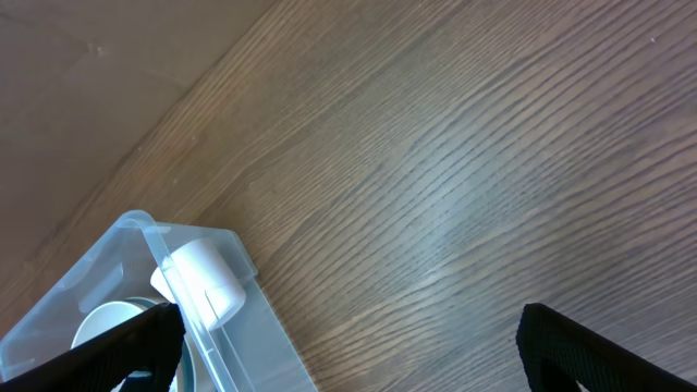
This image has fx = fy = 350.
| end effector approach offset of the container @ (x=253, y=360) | 18.0 centimetres |
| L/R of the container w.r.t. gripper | Left |
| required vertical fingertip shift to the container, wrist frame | Down 22.8 centimetres |
